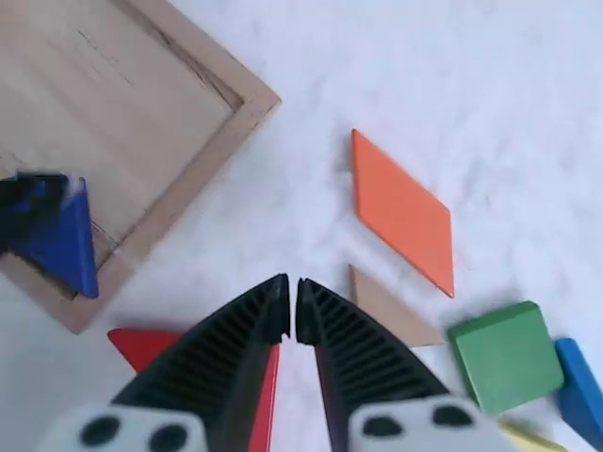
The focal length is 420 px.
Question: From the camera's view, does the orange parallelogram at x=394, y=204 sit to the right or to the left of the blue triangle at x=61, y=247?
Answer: Right.

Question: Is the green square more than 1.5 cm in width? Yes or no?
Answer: Yes.

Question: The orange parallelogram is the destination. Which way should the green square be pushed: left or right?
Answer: Left.

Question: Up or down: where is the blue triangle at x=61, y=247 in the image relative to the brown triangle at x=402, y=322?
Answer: Up.

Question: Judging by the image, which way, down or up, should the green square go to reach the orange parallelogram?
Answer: Up.

